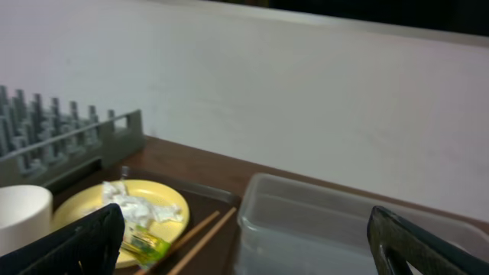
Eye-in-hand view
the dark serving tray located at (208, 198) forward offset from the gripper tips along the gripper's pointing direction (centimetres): 30.5
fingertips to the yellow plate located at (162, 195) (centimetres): 37.3
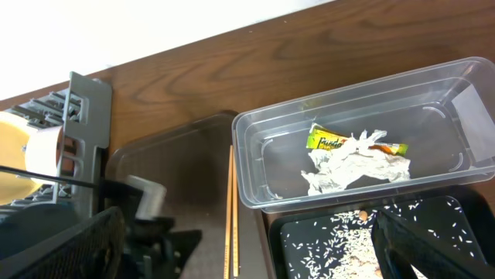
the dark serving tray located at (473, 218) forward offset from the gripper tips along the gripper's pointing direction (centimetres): 17.9
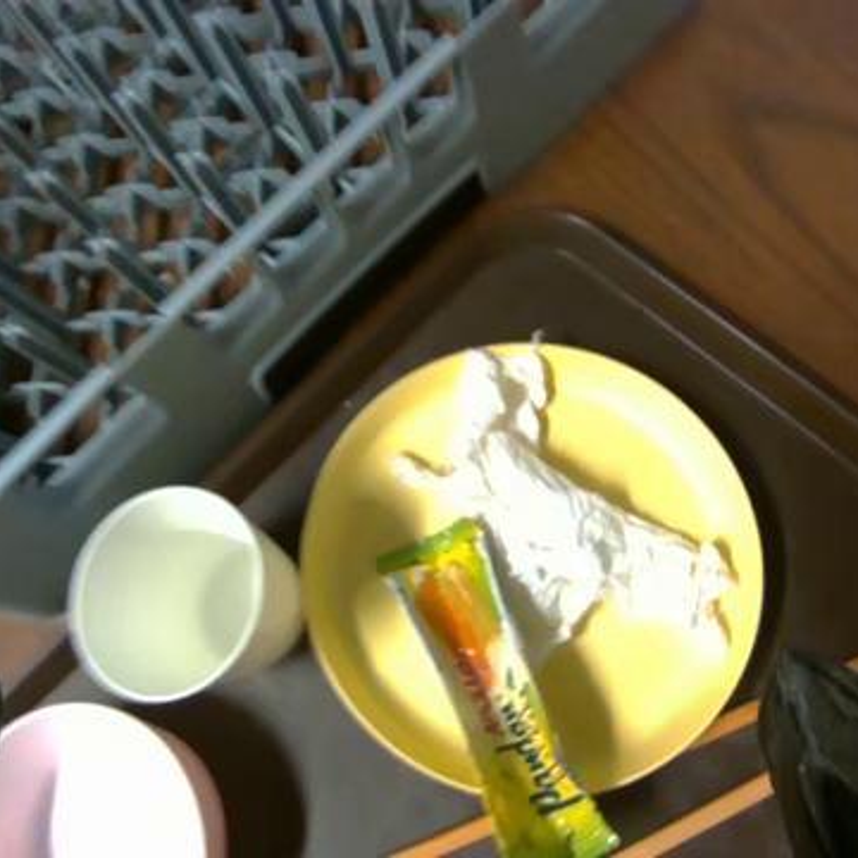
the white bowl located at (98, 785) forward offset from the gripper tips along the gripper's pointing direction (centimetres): 16.8
